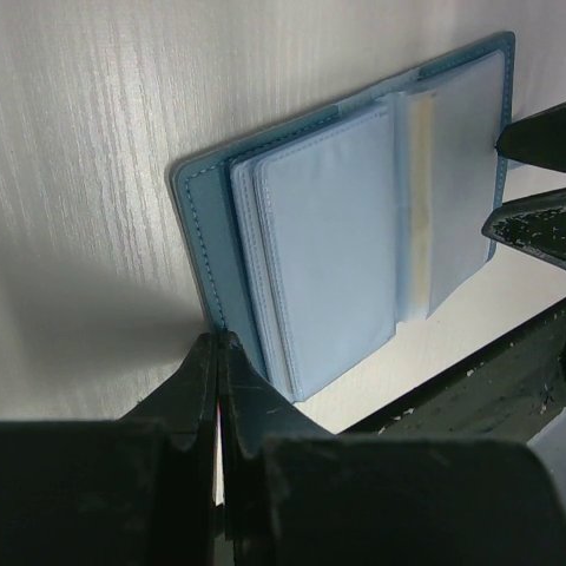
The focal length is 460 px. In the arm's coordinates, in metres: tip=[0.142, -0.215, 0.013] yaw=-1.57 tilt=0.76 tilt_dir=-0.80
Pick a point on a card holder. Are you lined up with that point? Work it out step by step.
Card holder: at (331, 224)
Spot straight below the gripper: (214, 340)
Error right in the image ≈ 0.039 m
Error up in the image ≈ 0.036 m
Image right, in the arm's axes = (cos(yaw), sin(yaw)) = (cos(-1.57), sin(-1.57)) = (0.001, -1.000)
Image up, in the arm's axes = (-sin(yaw), cos(yaw)) = (1.000, 0.001)
Move = error right · image right + error up · image up = 0.039 · (0.001, -1.000) + 0.036 · (1.000, 0.001) = (0.036, -0.039) m
Target = tip + move = (0.142, -0.215) + (0.036, -0.039) = (0.178, -0.254) m
Length of the move = √(0.036² + (-0.039)²) = 0.053 m
Lined up (within 0.02 m)? 0.053 ≥ 0.02, so no
